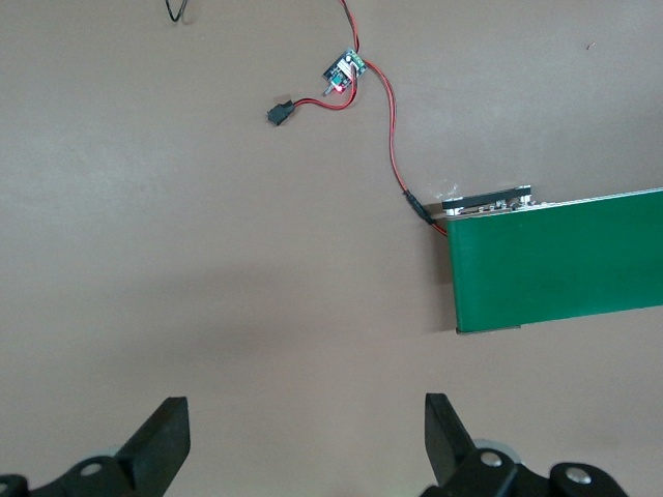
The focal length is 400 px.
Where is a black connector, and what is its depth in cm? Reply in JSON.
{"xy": [282, 111], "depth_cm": 53.7}
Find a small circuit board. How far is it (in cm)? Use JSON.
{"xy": [339, 72], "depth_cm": 53.0}
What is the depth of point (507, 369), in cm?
60.3
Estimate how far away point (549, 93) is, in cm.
53.4
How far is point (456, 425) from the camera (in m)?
0.12
